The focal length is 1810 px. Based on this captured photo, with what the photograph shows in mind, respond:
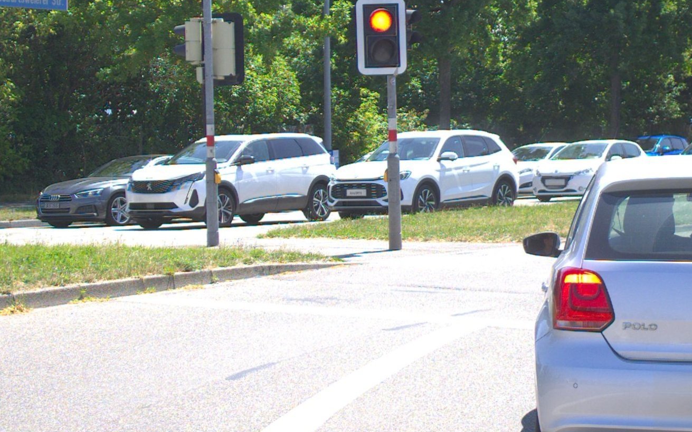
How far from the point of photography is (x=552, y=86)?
5671cm

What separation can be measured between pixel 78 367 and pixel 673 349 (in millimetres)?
5921

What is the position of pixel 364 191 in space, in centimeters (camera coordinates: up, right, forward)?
(42, 32, 3166)

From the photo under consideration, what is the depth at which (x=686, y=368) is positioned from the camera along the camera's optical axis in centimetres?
696

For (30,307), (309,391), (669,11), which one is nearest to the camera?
(309,391)

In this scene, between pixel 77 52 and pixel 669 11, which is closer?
pixel 77 52

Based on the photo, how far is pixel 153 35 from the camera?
134 feet

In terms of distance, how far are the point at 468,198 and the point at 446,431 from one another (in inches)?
906

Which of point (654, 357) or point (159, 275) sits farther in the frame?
point (159, 275)

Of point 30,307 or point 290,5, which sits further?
point 290,5

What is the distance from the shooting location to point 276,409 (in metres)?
10.3

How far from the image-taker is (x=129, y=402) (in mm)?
10599

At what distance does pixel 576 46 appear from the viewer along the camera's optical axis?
2166 inches

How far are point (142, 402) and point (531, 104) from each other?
2121 inches

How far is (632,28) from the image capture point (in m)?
55.0

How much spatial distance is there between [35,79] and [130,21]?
20.1 feet

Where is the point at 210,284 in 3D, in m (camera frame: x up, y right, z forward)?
(-0.68, -1.36, 18.21)

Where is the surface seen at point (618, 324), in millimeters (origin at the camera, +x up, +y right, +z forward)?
(-426, 1076, 7132)

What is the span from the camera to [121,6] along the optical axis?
4073 centimetres

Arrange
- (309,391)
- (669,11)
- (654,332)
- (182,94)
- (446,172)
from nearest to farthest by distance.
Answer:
(654,332), (309,391), (446,172), (182,94), (669,11)

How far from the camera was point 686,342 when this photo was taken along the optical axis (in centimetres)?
696

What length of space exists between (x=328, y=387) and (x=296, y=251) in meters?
12.3

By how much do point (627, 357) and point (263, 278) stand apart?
12.2 m
